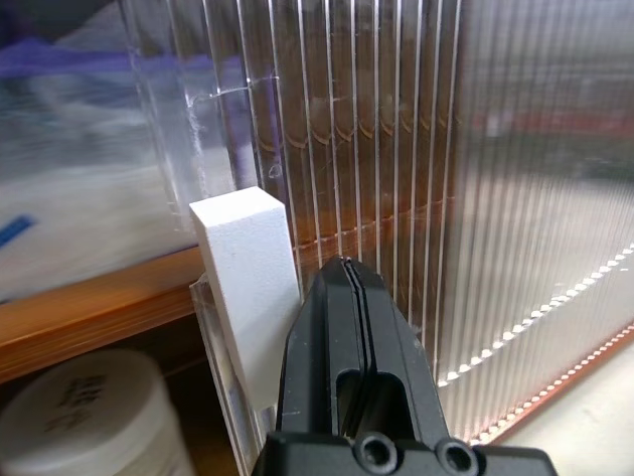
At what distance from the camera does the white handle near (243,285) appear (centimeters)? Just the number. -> 8.4
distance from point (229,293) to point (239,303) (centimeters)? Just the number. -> 0.3
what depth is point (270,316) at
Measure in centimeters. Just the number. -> 8.9
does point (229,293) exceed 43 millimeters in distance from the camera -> Yes
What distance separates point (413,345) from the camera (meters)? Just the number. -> 0.074
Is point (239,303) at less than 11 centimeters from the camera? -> Yes
